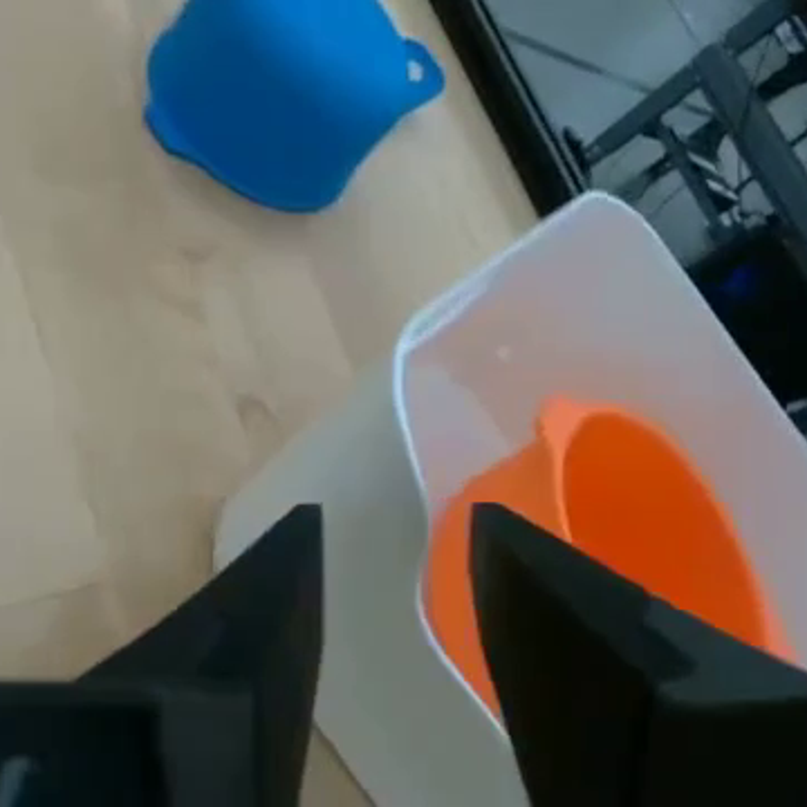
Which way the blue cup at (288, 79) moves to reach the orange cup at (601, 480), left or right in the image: right.
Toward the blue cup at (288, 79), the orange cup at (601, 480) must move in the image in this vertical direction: up.
